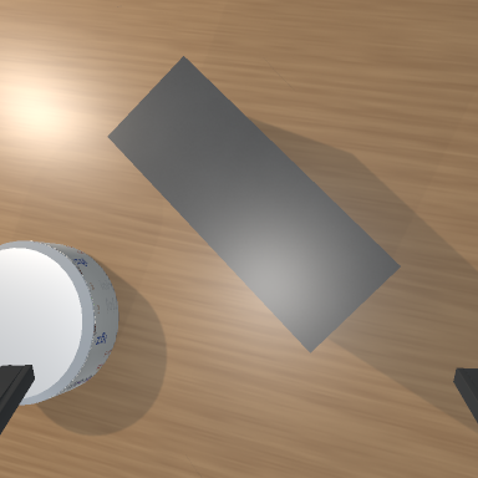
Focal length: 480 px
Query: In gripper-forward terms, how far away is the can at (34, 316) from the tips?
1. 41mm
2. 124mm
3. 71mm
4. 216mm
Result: 2
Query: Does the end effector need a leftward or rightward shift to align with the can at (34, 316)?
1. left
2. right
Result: 1
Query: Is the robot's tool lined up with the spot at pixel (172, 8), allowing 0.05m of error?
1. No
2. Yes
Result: 1
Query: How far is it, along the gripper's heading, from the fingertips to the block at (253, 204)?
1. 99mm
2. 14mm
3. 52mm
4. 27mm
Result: 1
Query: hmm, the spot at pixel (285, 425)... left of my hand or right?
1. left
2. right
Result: 2
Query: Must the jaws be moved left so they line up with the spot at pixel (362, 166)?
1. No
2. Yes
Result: 1
